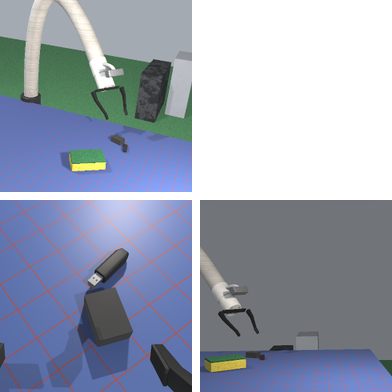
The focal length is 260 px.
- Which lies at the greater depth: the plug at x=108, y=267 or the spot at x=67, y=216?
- The spot at x=67, y=216.
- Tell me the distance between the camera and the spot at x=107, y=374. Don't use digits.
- Twenty-one centimetres.
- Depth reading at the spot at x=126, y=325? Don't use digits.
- Twenty-one centimetres.
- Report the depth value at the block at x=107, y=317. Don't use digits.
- Twenty-one centimetres.
